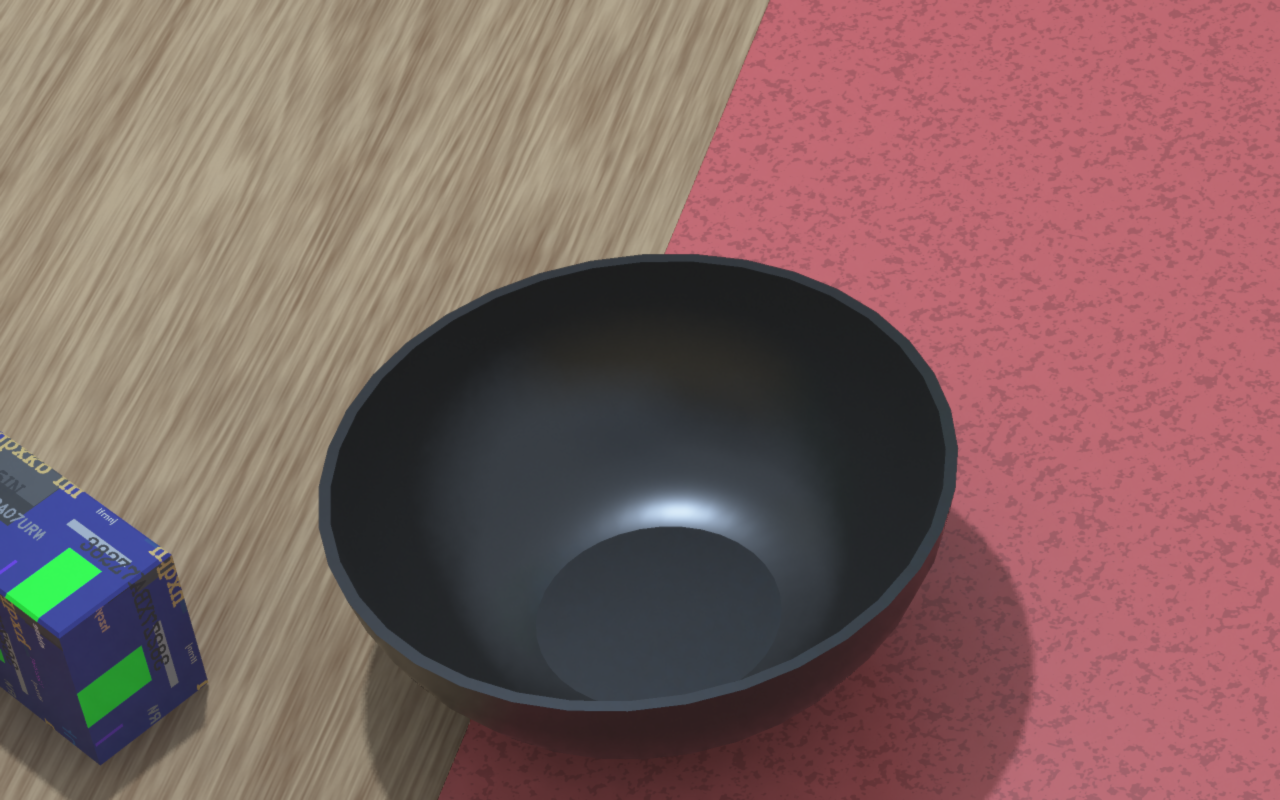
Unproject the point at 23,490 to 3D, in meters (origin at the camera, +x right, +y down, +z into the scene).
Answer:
(-0.154, 0.023, 0.896)

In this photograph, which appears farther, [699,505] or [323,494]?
[699,505]

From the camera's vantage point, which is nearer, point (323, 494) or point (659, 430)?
point (323, 494)

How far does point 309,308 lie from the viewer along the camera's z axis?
100.7 centimetres

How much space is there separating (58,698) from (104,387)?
0.133 metres

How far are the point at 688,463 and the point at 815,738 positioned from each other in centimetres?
9.3

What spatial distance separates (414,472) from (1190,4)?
301 mm

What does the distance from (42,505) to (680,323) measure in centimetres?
16.9

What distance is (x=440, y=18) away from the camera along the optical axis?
3.599 ft

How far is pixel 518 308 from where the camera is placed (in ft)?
3.018

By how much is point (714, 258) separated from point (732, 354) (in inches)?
1.03

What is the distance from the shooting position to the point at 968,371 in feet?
3.151

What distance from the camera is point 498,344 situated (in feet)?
3.024

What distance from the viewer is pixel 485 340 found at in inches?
36.19

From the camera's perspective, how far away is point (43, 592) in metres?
0.869

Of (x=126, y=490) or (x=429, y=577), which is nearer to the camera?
(x=429, y=577)

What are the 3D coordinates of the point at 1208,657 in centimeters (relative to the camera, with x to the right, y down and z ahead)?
(13.9, 6.3, 87.9)

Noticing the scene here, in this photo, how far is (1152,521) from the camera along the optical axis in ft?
2.997

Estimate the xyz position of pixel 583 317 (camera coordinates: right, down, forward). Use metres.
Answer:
(-0.015, -0.021, 0.927)

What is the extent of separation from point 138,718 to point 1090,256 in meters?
0.292

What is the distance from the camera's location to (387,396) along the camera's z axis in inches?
35.48
